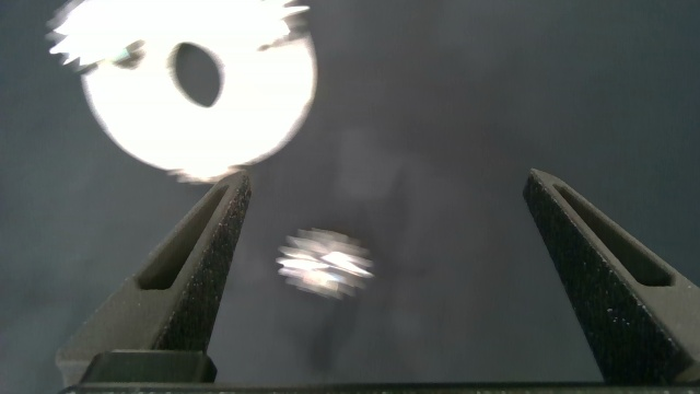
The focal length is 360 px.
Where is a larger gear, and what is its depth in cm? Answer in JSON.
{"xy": [263, 104], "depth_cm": 24.6}
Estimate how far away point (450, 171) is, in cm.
27.5
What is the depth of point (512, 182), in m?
0.28
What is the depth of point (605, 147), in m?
0.28
